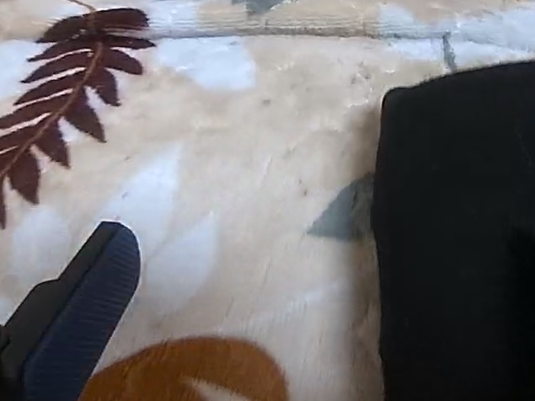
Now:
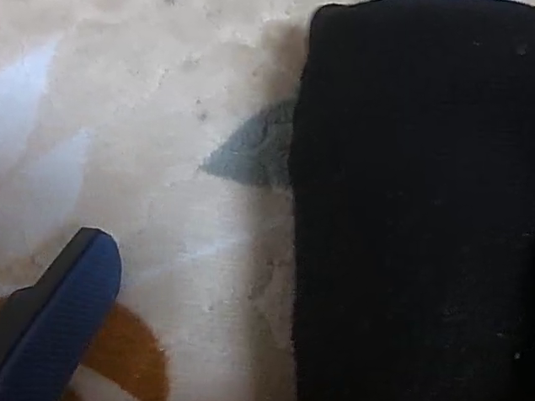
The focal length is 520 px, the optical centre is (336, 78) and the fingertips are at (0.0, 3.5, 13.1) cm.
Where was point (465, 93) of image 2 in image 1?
[512, 143]
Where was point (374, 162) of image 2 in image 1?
[440, 210]
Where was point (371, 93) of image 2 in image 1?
[435, 155]
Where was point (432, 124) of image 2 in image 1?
[486, 173]
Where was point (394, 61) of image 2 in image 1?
[452, 126]
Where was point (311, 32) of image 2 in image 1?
[382, 114]
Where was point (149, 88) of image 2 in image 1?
[259, 176]
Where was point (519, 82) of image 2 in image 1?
out of view
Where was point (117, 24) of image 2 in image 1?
[226, 128]
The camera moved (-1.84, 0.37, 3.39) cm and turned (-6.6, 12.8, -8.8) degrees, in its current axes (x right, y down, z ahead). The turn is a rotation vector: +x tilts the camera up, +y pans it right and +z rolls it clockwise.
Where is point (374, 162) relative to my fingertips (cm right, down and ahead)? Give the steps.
Same point in image 1: (440, 210)
Lens distortion: small
Without the rotation = (440, 210) rotated by (6.6, -12.8, 8.8) degrees = (306, 151)
Disparity in x = 306 − 374 = -68 px
Pixels from centre = 306 − 336 = -30 px
Depth = (focal length × move right − pixels from centre × move ahead) / disparity = (520 × (-1.84) − (-30) × 3.39) / (-68) = (-956.8 − (-101.7)) / (-68) = -855.1 / (-68) = 12.6 cm
Right of the camera = (x − centre x) × depth / focal length = (374 − 336) × 12.6 / 520 = 0.9 cm
Down from the camera = (y − centre y) × depth / focal length = (162 − 78) × 12.6 / 520 = 2.0 cm
From the fingertips = (right, down, depth) − fingertips = (0.9, 2.0, 12.6) − (0.0, 3.5, 13.1) = (0.9, -1.5, -0.5) cm
Between the fingers? maybe
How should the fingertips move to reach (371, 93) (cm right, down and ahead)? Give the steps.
Same point in image 1: (435, 155)
Lens distortion: small
Without the rotation = (435, 155) rotated by (6.6, -12.8, 8.8) degrees = (310, 99)
Disparity in x = 310 − 371 = -61 px
Pixels from centre = 310 − 336 = -26 px
Depth = (focal length × move right − pixels from centre × move ahead) / disparity = (520 × (-1.84) − (-26) × 3.39) / (-61) = (-956.8 − (-88.14)) / (-61) = -868.66 / (-61) = 14.2 cm
Right of the camera = (x − centre x) × depth / focal length = (371 − 336) × 14.2 / 520 = 1.0 cm
Down from the camera = (y − centre y) × depth / focal length = (93 − 78) × 14.2 / 520 = 0.4 cm
From the fingertips = (right, down, depth) − fingertips = (1.0, 0.4, 14.2) − (0.0, 3.5, 13.1) = (1.0, -3.1, 1.1) cm
Between the fingers? no
